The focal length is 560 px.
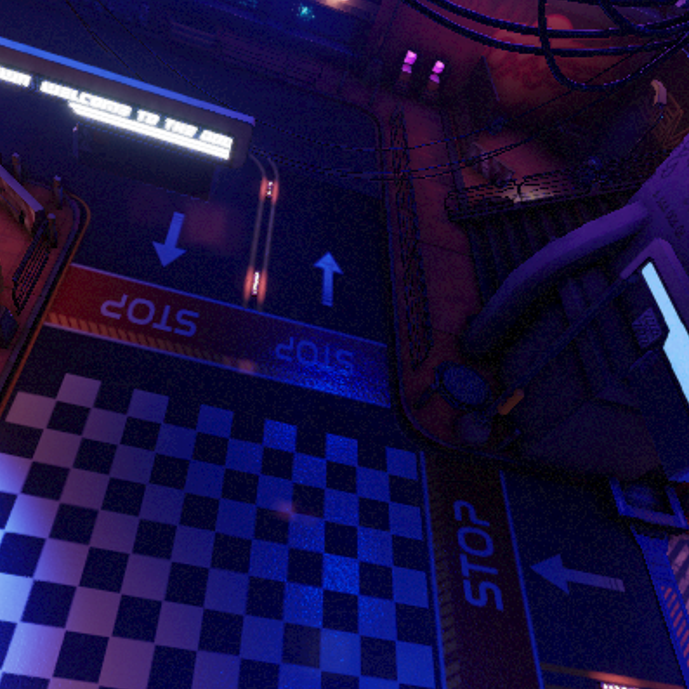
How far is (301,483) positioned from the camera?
1428 centimetres

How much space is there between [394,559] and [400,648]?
2169 mm

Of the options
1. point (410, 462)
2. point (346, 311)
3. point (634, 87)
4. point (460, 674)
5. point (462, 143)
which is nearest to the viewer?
point (460, 674)

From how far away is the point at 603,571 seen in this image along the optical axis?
1608cm

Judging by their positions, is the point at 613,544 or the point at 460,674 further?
the point at 613,544

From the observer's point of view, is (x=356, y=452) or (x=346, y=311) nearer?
(x=356, y=452)

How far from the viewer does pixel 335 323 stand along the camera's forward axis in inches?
749

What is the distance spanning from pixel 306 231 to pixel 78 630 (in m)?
16.0

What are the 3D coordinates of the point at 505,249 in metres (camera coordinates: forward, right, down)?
(24.55, 6.29, -3.59)

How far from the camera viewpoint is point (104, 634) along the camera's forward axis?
395 inches

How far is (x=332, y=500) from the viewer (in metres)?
14.3

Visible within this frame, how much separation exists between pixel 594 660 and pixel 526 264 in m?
11.1

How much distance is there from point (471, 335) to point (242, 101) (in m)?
15.7

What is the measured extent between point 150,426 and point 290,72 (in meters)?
22.7

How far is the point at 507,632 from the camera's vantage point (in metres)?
13.6

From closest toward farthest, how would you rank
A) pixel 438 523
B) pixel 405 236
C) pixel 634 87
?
pixel 438 523 → pixel 405 236 → pixel 634 87

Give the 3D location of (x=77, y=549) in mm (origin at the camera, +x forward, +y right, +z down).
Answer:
(10940, -5845, 4474)

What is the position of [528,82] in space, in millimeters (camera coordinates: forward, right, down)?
(33758, 9339, -13447)

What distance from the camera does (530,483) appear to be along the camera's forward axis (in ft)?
56.9

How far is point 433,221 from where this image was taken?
83.0ft

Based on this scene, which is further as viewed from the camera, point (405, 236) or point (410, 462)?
point (405, 236)

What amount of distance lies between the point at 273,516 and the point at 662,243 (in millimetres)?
10127

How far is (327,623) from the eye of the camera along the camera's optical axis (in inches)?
472
